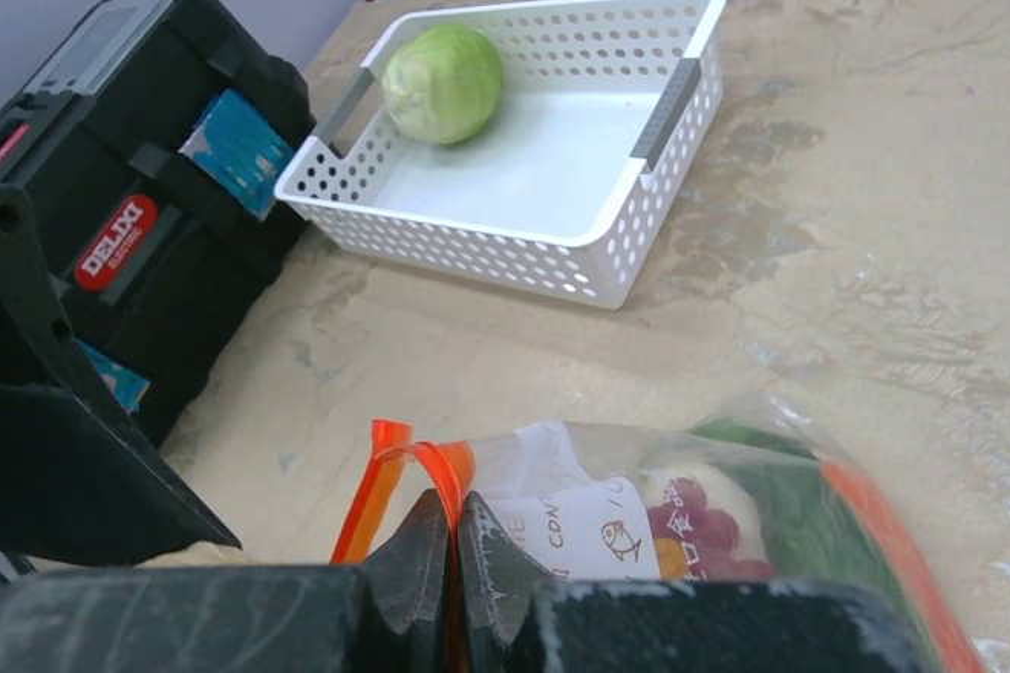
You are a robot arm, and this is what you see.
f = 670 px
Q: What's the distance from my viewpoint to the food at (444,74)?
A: 500 mm
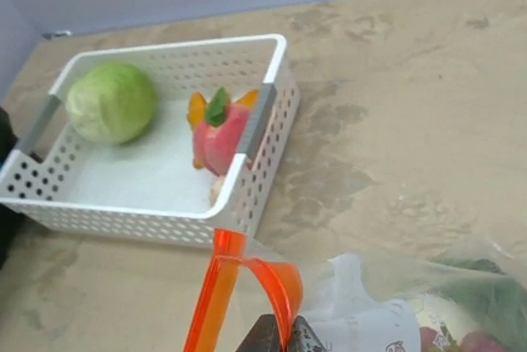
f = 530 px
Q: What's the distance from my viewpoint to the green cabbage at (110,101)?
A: 561 mm
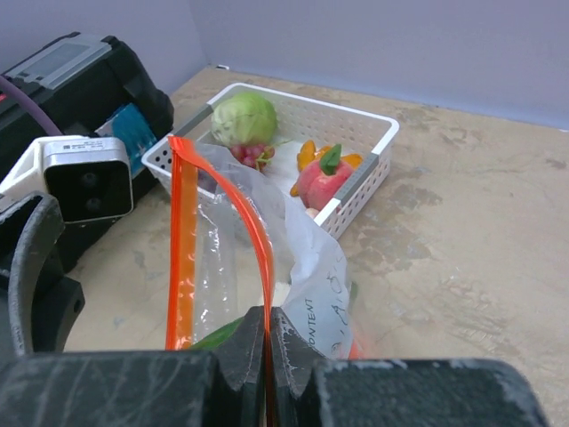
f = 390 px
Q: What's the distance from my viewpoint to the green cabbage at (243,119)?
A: 537 mm
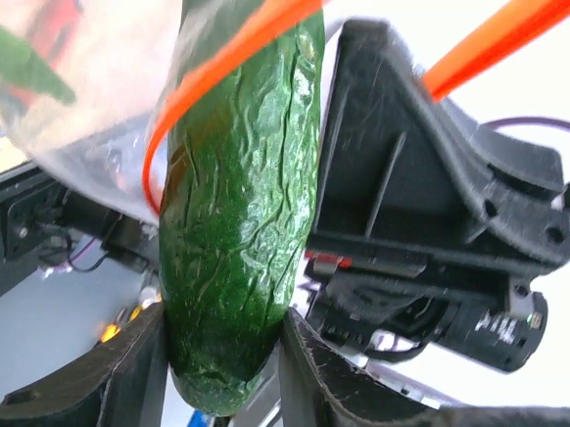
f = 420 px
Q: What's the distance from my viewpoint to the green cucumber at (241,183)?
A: 108 mm
